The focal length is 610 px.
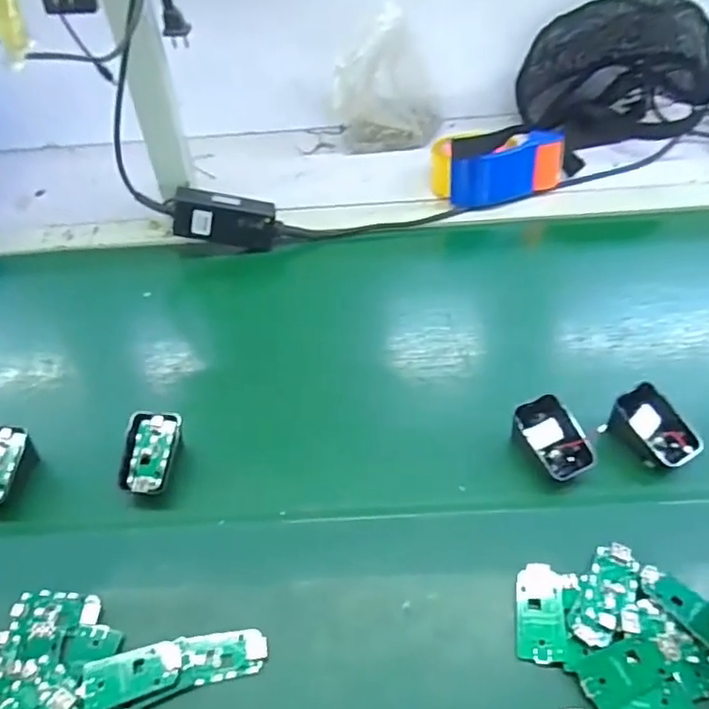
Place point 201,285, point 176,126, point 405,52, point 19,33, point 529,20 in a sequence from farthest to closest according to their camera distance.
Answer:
point 529,20, point 405,52, point 201,285, point 176,126, point 19,33

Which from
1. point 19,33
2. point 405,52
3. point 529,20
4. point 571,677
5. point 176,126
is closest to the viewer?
point 19,33

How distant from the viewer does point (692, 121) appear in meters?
0.869

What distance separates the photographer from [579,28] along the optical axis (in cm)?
84.4

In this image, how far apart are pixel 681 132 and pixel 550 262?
25.7 cm

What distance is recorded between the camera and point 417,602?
0.425 metres

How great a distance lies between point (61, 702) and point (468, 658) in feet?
0.875

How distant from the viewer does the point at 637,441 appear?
0.507 metres

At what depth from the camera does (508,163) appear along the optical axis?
2.491ft

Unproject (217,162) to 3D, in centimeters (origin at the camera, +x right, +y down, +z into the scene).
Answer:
(-20.3, -28.0, 91.4)

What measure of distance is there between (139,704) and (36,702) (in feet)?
0.214

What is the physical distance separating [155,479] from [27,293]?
17.99 inches

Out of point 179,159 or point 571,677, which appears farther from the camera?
point 179,159

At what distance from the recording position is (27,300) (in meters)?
0.803

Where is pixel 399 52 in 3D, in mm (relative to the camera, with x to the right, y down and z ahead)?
(58, -400, 846)

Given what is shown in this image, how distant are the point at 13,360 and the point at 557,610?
571 mm

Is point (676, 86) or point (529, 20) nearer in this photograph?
point (676, 86)

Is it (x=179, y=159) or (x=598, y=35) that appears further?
(x=598, y=35)

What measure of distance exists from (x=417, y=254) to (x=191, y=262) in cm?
28.9

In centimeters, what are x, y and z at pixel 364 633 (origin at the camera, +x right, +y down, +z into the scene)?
(0.7, 19.3, 40.9)

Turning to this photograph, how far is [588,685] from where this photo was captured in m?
0.380

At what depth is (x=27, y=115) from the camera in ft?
3.132

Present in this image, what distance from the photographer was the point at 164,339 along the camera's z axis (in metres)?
0.808
